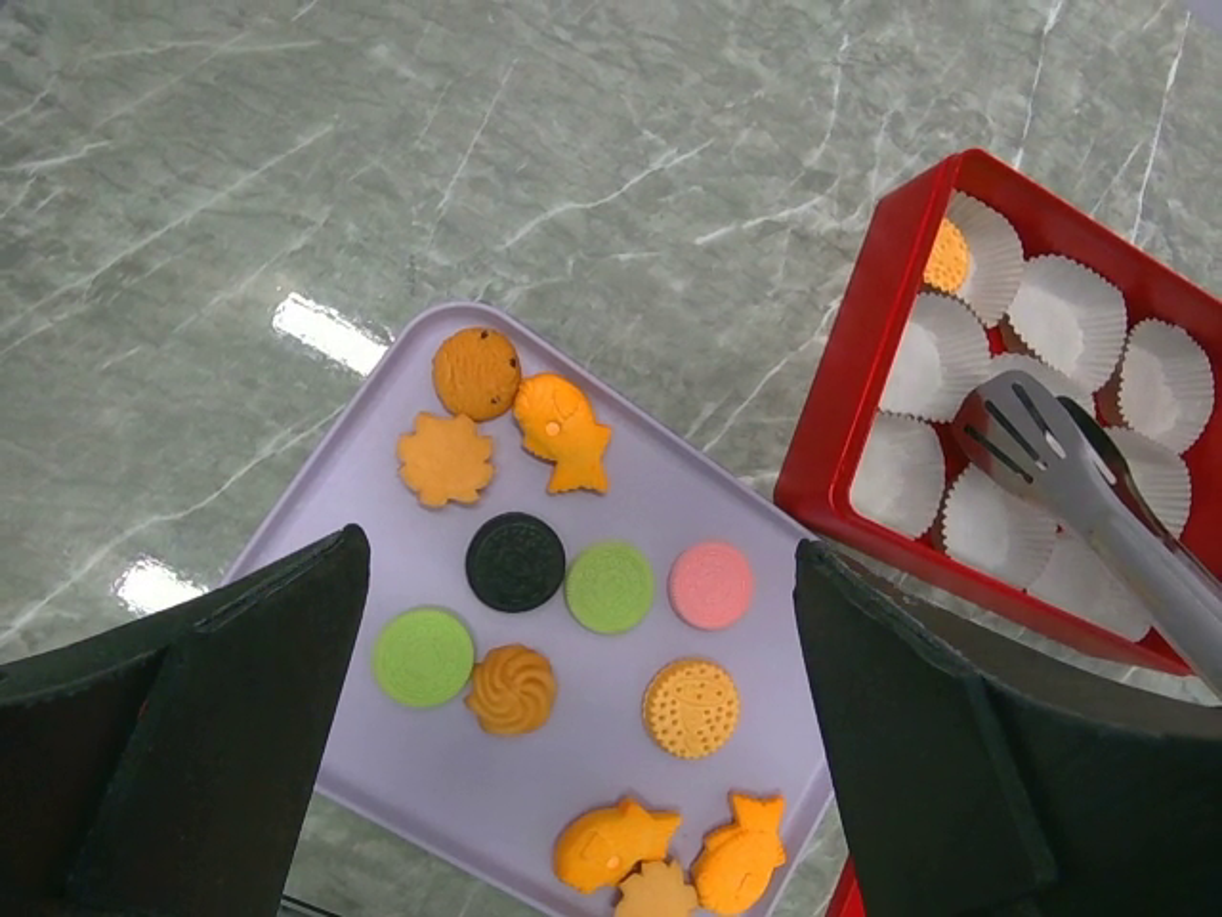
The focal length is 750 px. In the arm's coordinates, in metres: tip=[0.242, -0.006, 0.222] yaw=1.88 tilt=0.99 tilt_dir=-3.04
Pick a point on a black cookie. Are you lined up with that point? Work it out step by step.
Black cookie: pixel (516, 554)
Where the gripper would land if lowered vertically: (464, 534)
Gap right in the picture ≈ 0.022 m
Gap up in the picture ≈ -0.009 m
Picture right, in the arm's axes = (cos(yaw), sin(yaw)) = (cos(1.88), sin(1.88)) = (-0.304, 0.953)
Picture up, in the arm's axes = (-sin(yaw), cos(yaw)) = (-0.953, -0.304)
Move = gap right · picture right + gap up · picture up = 0.022 · (-0.304, 0.953) + (-0.009) · (-0.953, -0.304) = (0.002, 0.024) m
Target = tip + move = (0.242, -0.006) + (0.002, 0.024) = (0.244, 0.018) m
Distance to move = √(0.002² + 0.024²) = 0.024 m
Lined up (within 0.02 m)? 0.024 ≥ 0.02, so no
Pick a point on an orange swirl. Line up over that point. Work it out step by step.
Orange swirl: pixel (510, 698)
Where the gripper would land if lowered vertically: (464, 534)
Gap right in the picture ≈ 0.021 m
Gap up in the picture ≈ -0.074 m
Picture right, in the arm's axes = (cos(yaw), sin(yaw)) = (cos(1.88), sin(1.88)) = (-0.304, 0.953)
Picture up, in the arm's axes = (-sin(yaw), cos(yaw)) = (-0.953, -0.304)
Move = gap right · picture right + gap up · picture up = 0.021 · (-0.304, 0.953) + (-0.074) · (-0.953, -0.304) = (0.064, 0.043) m
Target = tip + move = (0.242, -0.006) + (0.064, 0.043) = (0.306, 0.037) m
Distance to move = √(0.064² + 0.043²) = 0.077 m
Lined up to begin with (within 0.02 m)? 0.077 ≥ 0.02, so no
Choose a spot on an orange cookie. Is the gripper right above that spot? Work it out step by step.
Orange cookie: pixel (478, 373)
Where the gripper would land if lowered vertically: (464, 534)
Gap right in the picture ≈ 0.004 m
Gap up in the picture ≈ 0.074 m
Picture right, in the arm's axes = (cos(yaw), sin(yaw)) = (cos(1.88), sin(1.88)) = (-0.304, 0.953)
Picture up, in the arm's axes = (-sin(yaw), cos(yaw)) = (-0.953, -0.304)
Move = gap right · picture right + gap up · picture up = 0.004 · (-0.304, 0.953) + 0.074 · (-0.953, -0.304) = (-0.072, -0.019) m
Target = tip + move = (0.242, -0.006) + (-0.072, -0.019) = (0.170, -0.025) m
Distance to move = √((-0.072)² + (-0.019)²) = 0.074 m
Lined up (within 0.02 m)? 0.074 ≥ 0.02, so no
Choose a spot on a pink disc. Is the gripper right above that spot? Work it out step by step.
Pink disc: pixel (711, 583)
Where the gripper would land if lowered vertically: (464, 534)
Gap right in the picture ≈ 0.122 m
Gap up in the picture ≈ -0.024 m
Picture right, in the arm's axes = (cos(yaw), sin(yaw)) = (cos(1.88), sin(1.88)) = (-0.304, 0.953)
Picture up, in the arm's axes = (-sin(yaw), cos(yaw)) = (-0.953, -0.304)
Move = gap right · picture right + gap up · picture up = 0.122 · (-0.304, 0.953) + (-0.024) · (-0.953, -0.304) = (-0.014, 0.124) m
Target = tip + move = (0.242, -0.006) + (-0.014, 0.124) = (0.228, 0.118) m
Distance to move = √((-0.014)² + 0.124²) = 0.125 m
Lined up (within 0.02 m)? 0.125 ≥ 0.02, so no
